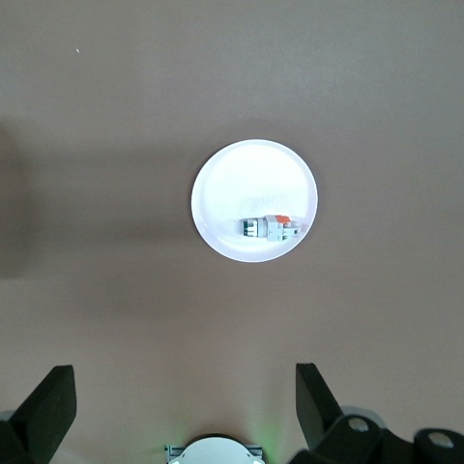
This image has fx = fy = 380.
| the white switch seen at 268,229 forward distance from tips along the gripper's axis | 38.1 centimetres |
| pre-approach fingertip alignment for the white switch seen at 268,229 | 9.8 centimetres right, 2.2 centimetres up |
| the plate seen at 232,178 left-right relation to gripper | right |
| approach-axis distance from the gripper tips to the plate seen at 232,178 | 39.9 centimetres |
| TCP vertical move in camera frame for the plate seen at 232,178 | up |
